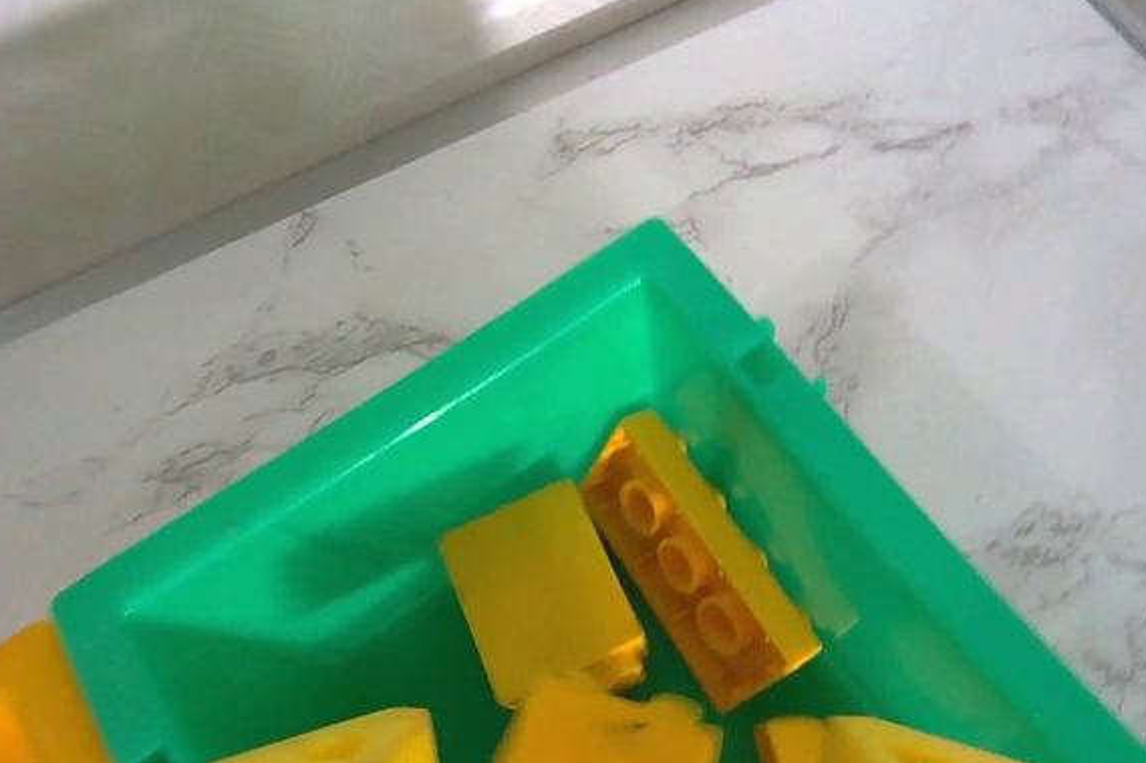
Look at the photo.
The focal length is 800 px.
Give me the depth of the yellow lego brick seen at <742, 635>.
16.9 centimeters.
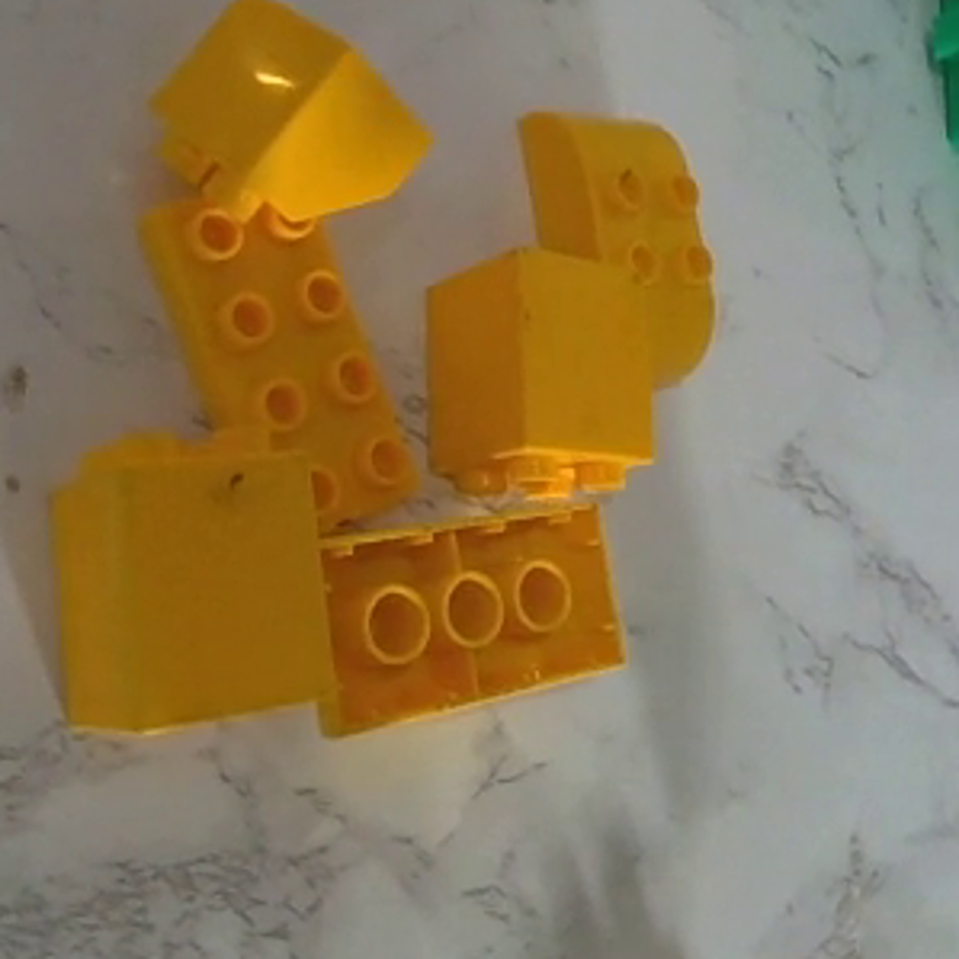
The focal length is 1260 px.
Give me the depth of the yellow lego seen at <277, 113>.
20.7 centimeters.
